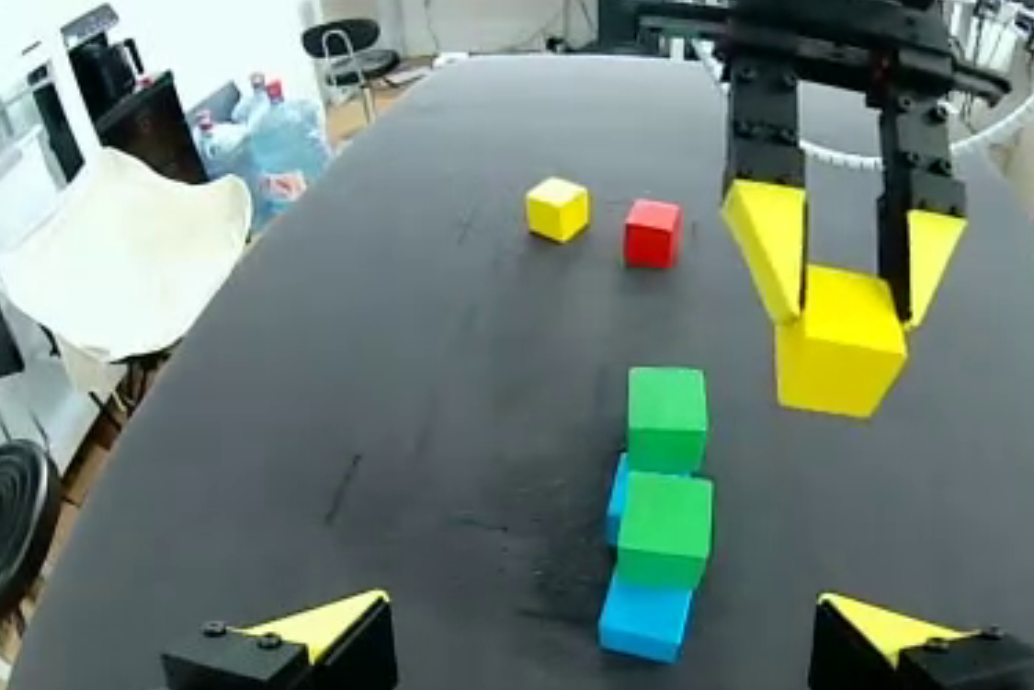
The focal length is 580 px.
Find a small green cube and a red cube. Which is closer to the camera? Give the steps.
Small green cube: pixel (668, 398), depth ≈ 22.6 cm
Red cube: pixel (657, 224), depth ≈ 35.0 cm
Compare the depths: 22.6 < 35.0
Closer to the camera: small green cube
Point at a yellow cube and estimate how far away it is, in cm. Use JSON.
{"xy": [839, 351], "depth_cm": 14.7}
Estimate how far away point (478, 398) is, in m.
0.302
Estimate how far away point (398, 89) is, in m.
2.552
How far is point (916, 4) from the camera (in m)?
0.142
